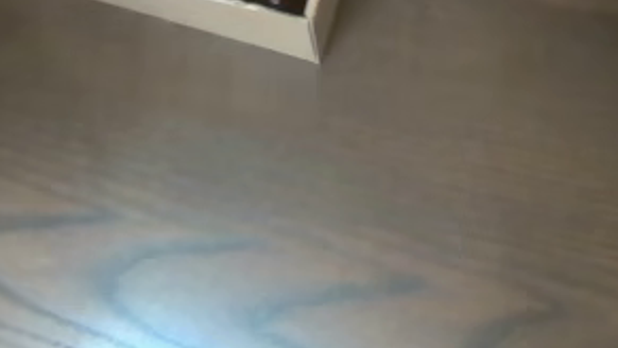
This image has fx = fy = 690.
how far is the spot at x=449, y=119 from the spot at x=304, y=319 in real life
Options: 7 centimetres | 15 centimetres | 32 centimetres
15 centimetres
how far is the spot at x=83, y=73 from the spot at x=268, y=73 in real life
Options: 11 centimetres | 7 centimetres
11 centimetres
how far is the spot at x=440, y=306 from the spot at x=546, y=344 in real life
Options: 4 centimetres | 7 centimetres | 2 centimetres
7 centimetres
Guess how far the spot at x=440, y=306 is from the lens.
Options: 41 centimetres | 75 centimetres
41 centimetres
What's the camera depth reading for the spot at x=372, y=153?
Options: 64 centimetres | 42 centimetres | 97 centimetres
42 centimetres
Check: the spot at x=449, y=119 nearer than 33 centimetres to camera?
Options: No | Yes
No
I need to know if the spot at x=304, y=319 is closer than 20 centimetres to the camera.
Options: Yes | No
No
